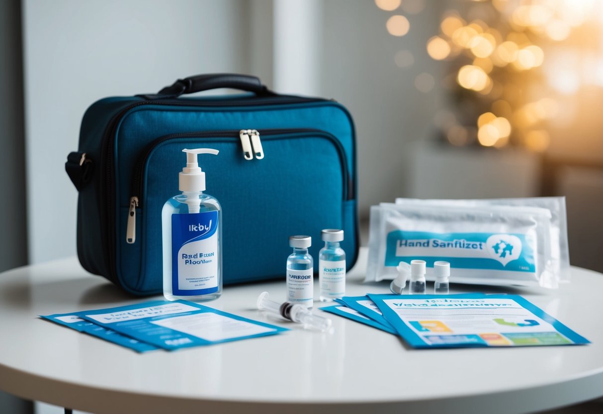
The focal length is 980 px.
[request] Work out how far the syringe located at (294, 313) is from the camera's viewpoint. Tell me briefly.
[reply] Approximately 951 mm.
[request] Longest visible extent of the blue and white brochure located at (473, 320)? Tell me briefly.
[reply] I'd put the blue and white brochure located at (473, 320) at 219 mm.
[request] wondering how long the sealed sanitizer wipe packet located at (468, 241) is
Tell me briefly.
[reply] About 222 mm.
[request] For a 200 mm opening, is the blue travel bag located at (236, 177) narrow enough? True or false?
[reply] false
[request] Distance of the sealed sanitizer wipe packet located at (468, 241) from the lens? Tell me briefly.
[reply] Estimated at 1101 mm.
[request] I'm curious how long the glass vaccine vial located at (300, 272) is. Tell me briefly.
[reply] Somewhere around 70 mm.
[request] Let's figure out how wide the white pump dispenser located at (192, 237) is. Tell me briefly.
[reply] 60 mm
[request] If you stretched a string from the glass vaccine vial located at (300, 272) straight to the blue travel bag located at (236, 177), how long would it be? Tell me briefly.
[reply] The distance is about 147 mm.
